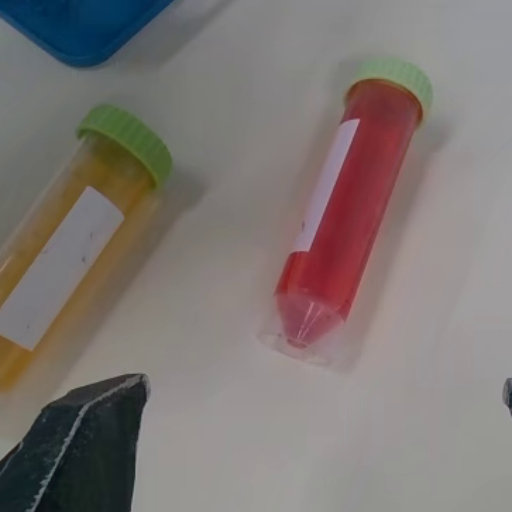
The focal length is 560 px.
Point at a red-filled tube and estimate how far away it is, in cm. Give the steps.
Position in the image: (344, 205)
Opposite edges: (313, 191), (383, 217)
Span in pixels = sqrt((383 - 313)**2 + (217 - 191)**2) = 75 px
Actual span ~ 3.0 cm
Depth = focal length * actual span / span in pixels = 560 * 3.0 / 75 = 22.4 cm
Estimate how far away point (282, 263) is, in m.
0.22
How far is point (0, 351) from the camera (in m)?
0.18
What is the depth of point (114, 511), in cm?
8.1
